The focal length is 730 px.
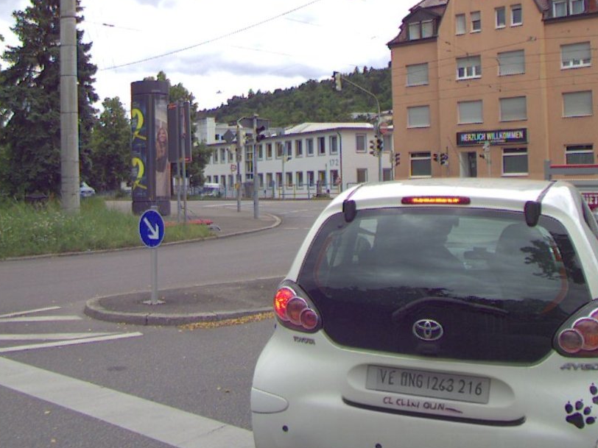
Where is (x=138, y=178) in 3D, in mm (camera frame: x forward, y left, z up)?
(25884, 5871, 1582)

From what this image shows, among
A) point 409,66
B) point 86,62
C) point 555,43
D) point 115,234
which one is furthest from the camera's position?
point 409,66

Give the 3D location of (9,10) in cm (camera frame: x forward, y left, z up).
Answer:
(3003, 1281, 907)

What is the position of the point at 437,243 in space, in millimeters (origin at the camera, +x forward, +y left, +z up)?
(4257, -752, -97)

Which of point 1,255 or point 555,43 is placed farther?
point 555,43

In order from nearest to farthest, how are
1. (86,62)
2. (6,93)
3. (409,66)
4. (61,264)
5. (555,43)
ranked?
(61,264) < (6,93) < (86,62) < (555,43) < (409,66)

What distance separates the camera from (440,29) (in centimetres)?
5607

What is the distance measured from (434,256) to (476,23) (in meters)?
53.8

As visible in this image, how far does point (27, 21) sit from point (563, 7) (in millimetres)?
37382

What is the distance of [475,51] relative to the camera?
54.9 metres

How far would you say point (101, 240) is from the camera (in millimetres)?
16524

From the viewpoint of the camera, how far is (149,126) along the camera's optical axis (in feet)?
84.9

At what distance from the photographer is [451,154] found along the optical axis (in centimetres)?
5641

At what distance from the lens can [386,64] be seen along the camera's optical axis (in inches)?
2299

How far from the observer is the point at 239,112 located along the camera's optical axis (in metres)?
24.4

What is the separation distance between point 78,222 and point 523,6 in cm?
4320

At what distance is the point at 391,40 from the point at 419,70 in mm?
3336

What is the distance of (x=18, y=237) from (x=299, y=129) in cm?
6257

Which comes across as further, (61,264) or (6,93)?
(6,93)

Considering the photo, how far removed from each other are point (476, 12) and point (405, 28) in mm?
5716

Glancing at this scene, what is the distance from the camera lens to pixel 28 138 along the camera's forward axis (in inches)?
1162

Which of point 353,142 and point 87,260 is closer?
point 87,260

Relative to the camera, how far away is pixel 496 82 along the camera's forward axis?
54257 mm
